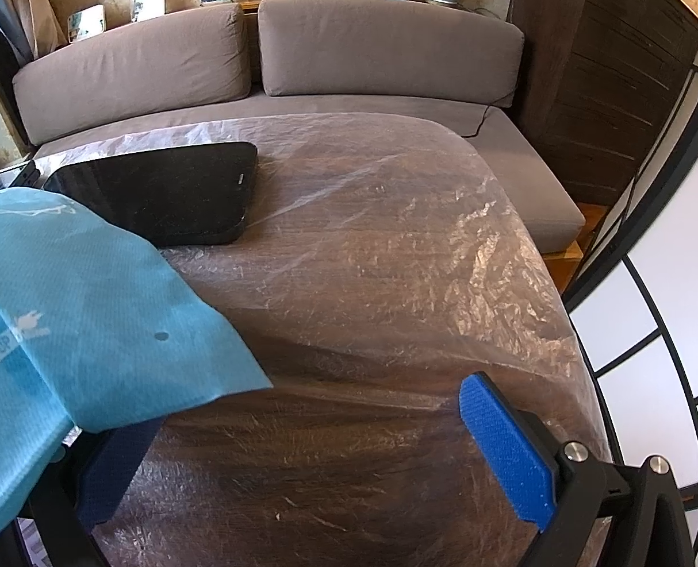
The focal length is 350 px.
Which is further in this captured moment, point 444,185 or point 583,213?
point 583,213

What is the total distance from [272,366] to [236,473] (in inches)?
1.46

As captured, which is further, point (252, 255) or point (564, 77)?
point (564, 77)

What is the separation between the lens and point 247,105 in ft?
3.29

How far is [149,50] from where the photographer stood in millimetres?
803

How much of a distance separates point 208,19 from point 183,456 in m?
1.15

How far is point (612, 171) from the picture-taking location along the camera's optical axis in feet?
3.89

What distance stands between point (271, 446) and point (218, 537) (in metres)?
0.03

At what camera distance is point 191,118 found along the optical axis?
3.136ft

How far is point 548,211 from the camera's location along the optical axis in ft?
2.69

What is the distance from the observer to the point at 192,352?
80mm

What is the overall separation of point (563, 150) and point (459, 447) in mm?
1410

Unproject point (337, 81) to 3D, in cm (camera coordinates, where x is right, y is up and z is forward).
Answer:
(-2.6, 65.0, 100.8)

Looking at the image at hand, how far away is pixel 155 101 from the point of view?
0.94 m

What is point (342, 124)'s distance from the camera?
0.20m

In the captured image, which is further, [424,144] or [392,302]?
[424,144]

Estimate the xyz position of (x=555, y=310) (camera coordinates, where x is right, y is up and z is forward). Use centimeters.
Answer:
(8.9, -1.1, 13.4)

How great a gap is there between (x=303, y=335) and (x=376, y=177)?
0.301 ft

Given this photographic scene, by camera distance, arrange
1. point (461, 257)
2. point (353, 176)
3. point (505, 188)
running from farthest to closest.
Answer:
point (505, 188) > point (353, 176) > point (461, 257)

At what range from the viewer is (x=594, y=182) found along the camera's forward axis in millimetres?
1231

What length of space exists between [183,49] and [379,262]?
112.4cm

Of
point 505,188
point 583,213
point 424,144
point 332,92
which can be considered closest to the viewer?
point 424,144

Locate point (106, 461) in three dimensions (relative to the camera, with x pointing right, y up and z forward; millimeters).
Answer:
(-56, -43, 61)
